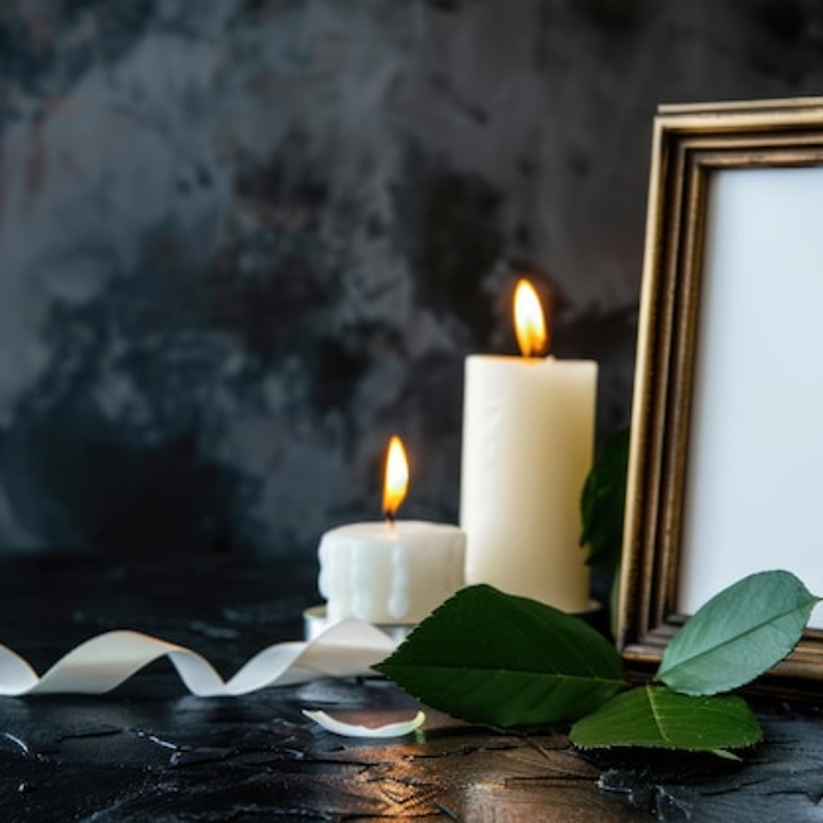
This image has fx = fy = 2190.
Prompt: Find the distance between the small white candle located at (527, 466) and the camera. (in cm)
Response: Maybe 75.3 centimeters.

Prompt: How far off is the green leaf located at (506, 662) from whoever took this picture (cm)?
Response: Looks like 61.2 centimeters.

Prompt: distance camera the gold wooden frame located at (677, 299)
(in cm)
Response: Approximately 68.6 centimeters.

Prompt: am i right that the spot at (267, 91) is further from camera than the leafy branch located at (589, 670)
Response: yes

Prompt: The spot at (196, 91) vs the spot at (685, 170), which is nearer the lens?
Response: The spot at (685, 170) is nearer the lens.

